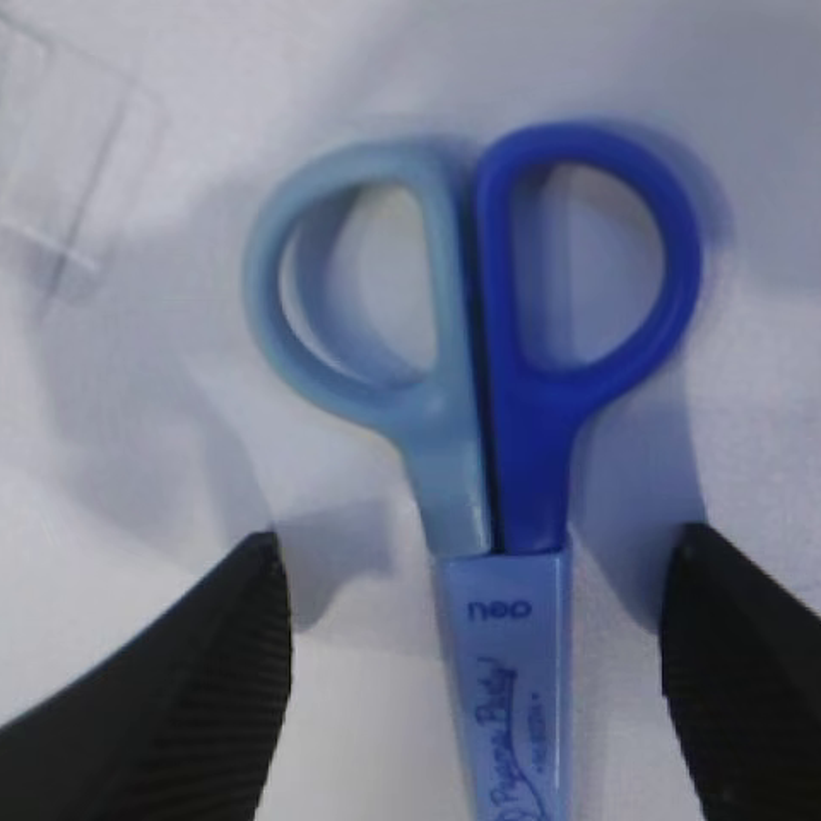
claw tip to the scissors distance = 2.2 centimetres.
